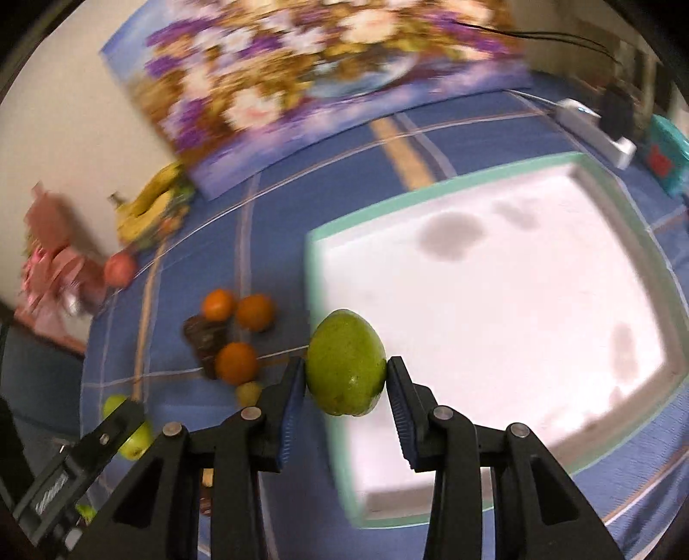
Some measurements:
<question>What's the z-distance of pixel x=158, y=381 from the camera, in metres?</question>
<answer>0.277 metres</answer>
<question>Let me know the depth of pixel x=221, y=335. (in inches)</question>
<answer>9.3 inches</answer>
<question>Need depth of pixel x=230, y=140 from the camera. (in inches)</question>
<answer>13.0 inches</answer>
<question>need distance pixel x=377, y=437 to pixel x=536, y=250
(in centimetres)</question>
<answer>19.3 centimetres</answer>
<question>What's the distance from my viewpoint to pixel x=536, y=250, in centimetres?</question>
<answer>17.3 centimetres</answer>
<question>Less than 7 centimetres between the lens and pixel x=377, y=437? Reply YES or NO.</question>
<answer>NO</answer>
